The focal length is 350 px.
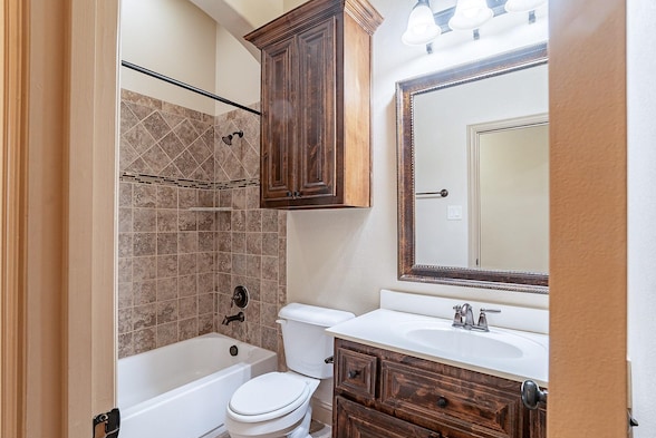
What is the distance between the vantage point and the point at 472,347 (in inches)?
58.9

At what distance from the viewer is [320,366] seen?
77.6 inches

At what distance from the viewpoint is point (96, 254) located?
1.82ft

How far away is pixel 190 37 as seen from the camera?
2817mm

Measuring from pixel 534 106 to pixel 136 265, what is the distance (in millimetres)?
2545

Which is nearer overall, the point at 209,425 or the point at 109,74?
the point at 109,74

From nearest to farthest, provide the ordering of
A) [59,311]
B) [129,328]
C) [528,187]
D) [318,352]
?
1. [59,311]
2. [528,187]
3. [318,352]
4. [129,328]

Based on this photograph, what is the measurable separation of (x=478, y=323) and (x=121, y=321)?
7.32 feet

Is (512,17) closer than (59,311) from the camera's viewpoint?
No

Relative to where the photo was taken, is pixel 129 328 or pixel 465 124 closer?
pixel 465 124

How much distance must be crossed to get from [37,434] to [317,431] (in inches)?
76.6

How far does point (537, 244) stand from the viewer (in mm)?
1507

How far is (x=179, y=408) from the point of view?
1.91 meters

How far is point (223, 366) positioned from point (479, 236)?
2151 mm

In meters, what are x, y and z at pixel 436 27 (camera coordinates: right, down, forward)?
(0.52, -0.92, 1.68)

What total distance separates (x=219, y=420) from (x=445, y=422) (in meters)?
1.50

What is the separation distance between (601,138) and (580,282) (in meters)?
0.14

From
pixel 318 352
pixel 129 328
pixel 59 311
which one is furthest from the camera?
pixel 129 328

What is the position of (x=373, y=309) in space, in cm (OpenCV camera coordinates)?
(25, 51, 197)

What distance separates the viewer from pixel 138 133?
2.44 meters

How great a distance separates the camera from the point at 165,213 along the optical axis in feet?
8.55

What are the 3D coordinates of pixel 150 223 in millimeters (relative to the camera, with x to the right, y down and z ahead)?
(-1298, 32, 2507)

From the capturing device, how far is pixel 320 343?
6.43ft
